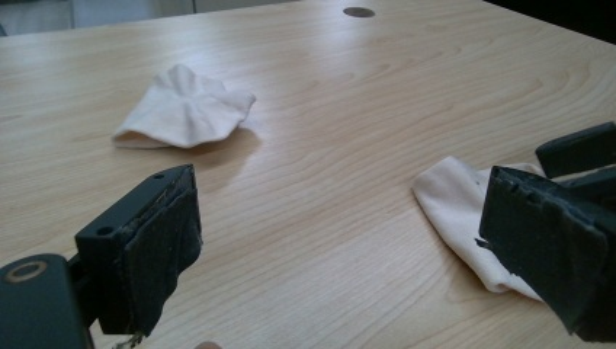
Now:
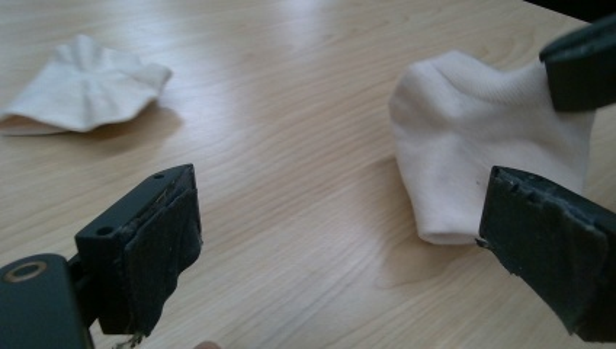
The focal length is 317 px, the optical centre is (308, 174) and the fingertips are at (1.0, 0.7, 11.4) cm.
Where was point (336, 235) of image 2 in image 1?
[408, 251]
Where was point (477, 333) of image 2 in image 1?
out of view
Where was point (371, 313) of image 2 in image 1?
[444, 323]
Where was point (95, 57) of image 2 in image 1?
[190, 83]
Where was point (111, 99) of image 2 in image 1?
[208, 120]
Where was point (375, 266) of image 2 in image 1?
[445, 281]
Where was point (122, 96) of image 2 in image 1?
[216, 118]
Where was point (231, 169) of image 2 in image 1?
[309, 186]
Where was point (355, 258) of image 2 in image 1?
[426, 273]
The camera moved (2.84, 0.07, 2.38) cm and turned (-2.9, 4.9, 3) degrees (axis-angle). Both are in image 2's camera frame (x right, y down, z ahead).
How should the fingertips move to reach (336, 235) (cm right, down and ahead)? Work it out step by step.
Same point in image 1: (408, 251)
Lens distortion: small
With the camera's turn undone = (408, 251) rotated by (2.9, -4.9, -3) degrees = (381, 228)
Disparity in x = 381 - 336 = 45 px
Pixels from centre = 381 - 308 = 73 px
Depth = (focal length * move right - pixels from centre * move ahead) / disparity = (317 * 2.84 - 73 * 2.38) / 45 = (900.28 - 173.74) / 45 = 726.54 / 45 = 16.1 cm
Right of the camera = (x - centre x) * depth / focal length = (336 - 308) * 16.1 / 317 = 1.4 cm
Down from the camera = (y - centre y) * depth / focal length = (235 - 174) * 16.1 / 317 = 3.1 cm
Offset = (right, down, depth) - fingertips = (1.4, 3.1, 16.1) - (1.0, 0.7, 11.4) = (0.4, 2.4, 4.7) cm
If I closed now, would that point be between the fingertips? no
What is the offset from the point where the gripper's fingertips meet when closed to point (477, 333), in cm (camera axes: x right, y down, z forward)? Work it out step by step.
Same point in image 1: out of view, so can't triangulate
Estimated depth: about 13.2 cm
Right of the camera = (x - centre x) * depth / focal length = (477 - 308) * 13.2 / 317 = 7.0 cm
Down from the camera = (y - centre y) * depth / focal length = (333 - 174) * 13.2 / 317 = 6.6 cm
Offset = (right, down, depth) - fingertips = (7.0, 6.6, 13.2) - (1.0, 0.7, 11.4) = (6.0, 5.9, 1.8) cm
If I closed now, would that point be between the fingertips? no
